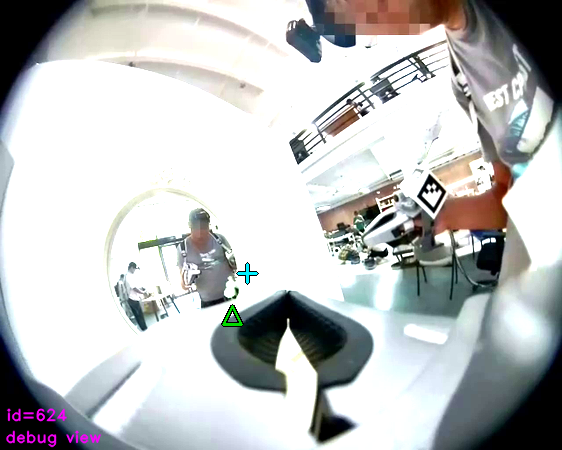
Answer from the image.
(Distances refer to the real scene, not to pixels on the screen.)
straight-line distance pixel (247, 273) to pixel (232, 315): 466 millimeters
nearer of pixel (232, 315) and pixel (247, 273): pixel (232, 315)
